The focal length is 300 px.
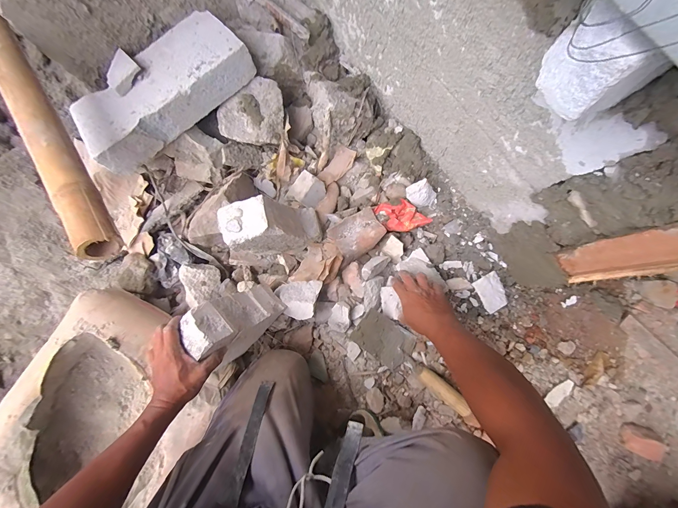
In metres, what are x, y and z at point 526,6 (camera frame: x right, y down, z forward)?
(0.217, -0.287, 0.343)

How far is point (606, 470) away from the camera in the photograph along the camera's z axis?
1.924 ft

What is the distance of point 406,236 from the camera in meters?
0.720

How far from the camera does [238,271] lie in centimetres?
74.6

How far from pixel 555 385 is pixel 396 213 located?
49.1 centimetres

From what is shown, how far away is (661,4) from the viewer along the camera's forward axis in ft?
0.609

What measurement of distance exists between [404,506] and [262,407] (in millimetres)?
278

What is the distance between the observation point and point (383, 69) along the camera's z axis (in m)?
0.662

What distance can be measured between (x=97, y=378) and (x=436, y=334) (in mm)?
773

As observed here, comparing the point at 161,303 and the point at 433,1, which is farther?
the point at 161,303

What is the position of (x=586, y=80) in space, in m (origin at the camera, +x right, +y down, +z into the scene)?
(0.220, -0.154, 0.264)

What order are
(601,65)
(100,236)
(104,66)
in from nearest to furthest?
1. (601,65)
2. (100,236)
3. (104,66)

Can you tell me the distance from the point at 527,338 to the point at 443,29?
61.5 centimetres

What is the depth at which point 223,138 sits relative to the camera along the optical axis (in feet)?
2.421

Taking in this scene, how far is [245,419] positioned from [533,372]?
58.2 cm

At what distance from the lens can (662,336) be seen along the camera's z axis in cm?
63.9

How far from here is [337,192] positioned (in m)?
0.731

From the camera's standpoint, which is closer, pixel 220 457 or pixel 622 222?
pixel 622 222

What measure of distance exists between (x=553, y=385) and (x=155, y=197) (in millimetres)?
1016

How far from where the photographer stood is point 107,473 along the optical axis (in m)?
0.376

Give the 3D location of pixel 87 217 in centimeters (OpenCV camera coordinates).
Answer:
(-36.8, -5.4, 43.9)

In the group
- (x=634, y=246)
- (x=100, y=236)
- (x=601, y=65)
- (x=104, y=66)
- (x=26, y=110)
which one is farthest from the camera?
(x=104, y=66)

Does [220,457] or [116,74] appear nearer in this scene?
[220,457]
